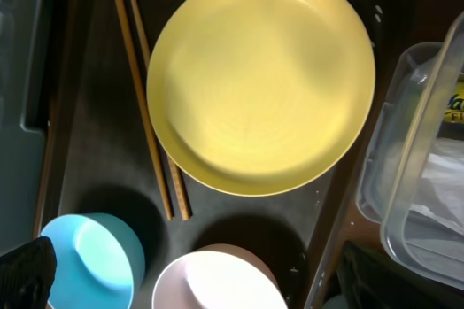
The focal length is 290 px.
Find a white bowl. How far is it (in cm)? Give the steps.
Pixel: (216, 283)
Opposite edges: (157, 281), (275, 281)
Size in pixels = 275 - 157 = 118 px
Actual size ~ 10.2 cm
Distance = focal length * actual size / size in pixels = 290 * 10.2 / 118 = 25.1 cm
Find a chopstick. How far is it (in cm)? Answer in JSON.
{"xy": [127, 38], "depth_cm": 28.6}
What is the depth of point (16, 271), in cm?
7.9
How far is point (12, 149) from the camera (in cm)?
30.6
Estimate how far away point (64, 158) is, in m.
0.331
